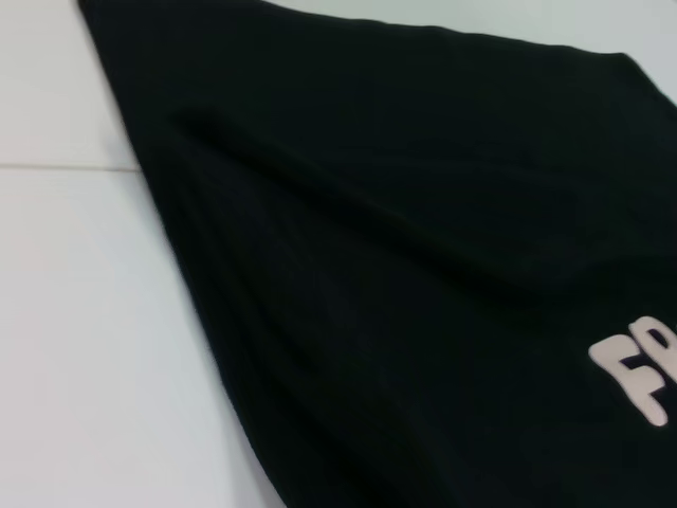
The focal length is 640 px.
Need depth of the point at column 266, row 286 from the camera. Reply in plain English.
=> Somewhere near 25.4 centimetres.
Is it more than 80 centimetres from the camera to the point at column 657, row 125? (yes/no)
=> No
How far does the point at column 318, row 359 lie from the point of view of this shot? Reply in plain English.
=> Looks like 23.5 centimetres.
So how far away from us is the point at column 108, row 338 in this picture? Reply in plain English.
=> Estimated at 22.6 centimetres.
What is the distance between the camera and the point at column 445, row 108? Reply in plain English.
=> Depth: 42.4 centimetres.
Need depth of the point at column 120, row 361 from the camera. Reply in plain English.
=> Looks like 22.1 centimetres.
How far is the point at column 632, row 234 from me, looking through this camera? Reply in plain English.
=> Its depth is about 39.1 centimetres.
